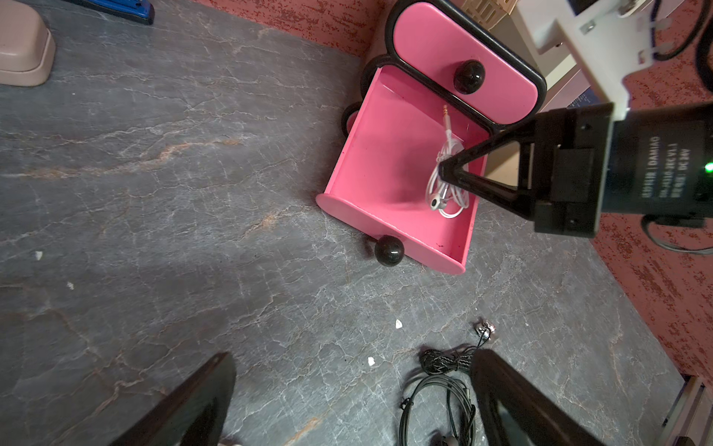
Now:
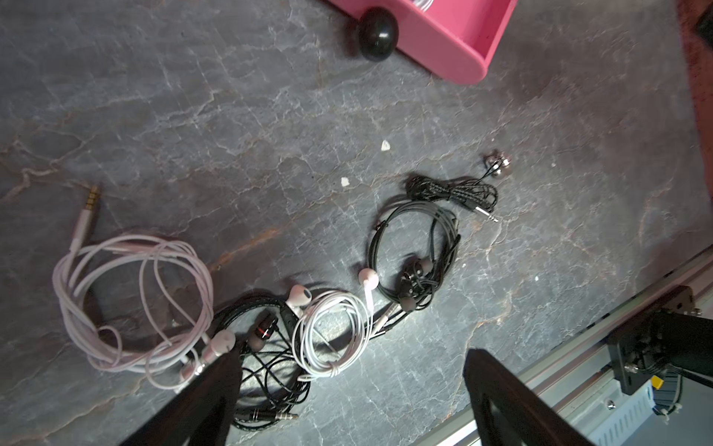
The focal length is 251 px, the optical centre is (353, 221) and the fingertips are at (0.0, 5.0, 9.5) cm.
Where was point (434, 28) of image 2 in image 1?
[427, 248]
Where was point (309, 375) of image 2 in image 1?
out of view
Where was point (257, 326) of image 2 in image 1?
out of view
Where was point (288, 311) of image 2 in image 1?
out of view
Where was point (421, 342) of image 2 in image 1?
out of view
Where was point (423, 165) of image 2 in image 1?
[429, 338]
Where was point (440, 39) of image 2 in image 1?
[432, 254]
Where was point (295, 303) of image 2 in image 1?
out of view
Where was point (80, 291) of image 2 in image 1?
out of view
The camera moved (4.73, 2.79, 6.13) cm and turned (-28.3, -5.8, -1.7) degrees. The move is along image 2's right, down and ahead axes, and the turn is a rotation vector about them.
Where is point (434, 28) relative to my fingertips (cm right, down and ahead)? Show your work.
In image 1: (427, 248)
Lens distortion: small, but non-square pixels can throw off triangulation
Depth by eye ≈ 16.7 cm
Right of the camera ≈ 5.4 cm
Down from the camera ≈ -12.0 cm
From the fingertips = (right, down, depth) - fingertips = (5.4, -12.0, 16.7) - (0.0, 5.0, 9.5) = (5.4, -17.0, 7.2) cm
Between the fingers? no
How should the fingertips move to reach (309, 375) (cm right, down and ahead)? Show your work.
In image 1: out of view, so can't triangulate
Depth by eye ≈ 16.1 cm
Right of the camera ≈ -2.8 cm
Down from the camera ≈ 9.3 cm
From the fingertips = (right, down, depth) - fingertips = (-2.8, 9.3, 16.1) - (0.0, 5.0, 9.5) = (-2.8, 4.3, 6.6) cm
Between the fingers? no
